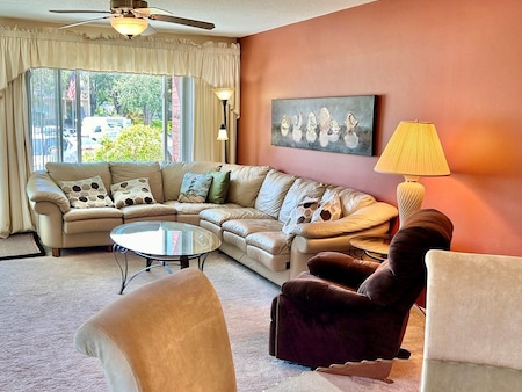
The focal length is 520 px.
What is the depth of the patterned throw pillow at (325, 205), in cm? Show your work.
Edge pixels: (327, 189), (327, 221)
Actual size ≈ 26.2 cm
Size in the image = 221 − 189 = 32 px
Distance = focal length × actual size / size in the image = 520 × 26.2 / 32 = 425.8 cm
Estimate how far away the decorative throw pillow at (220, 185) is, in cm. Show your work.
Edge pixels: (220, 170), (217, 204)
Actual size ≈ 37.9 cm
Size in the image = √((220 − 217)² + (204 − 170)²) = 34 px
Distance = focal length × actual size / size in the image = 520 × 37.9 / 34 = 579.6 cm
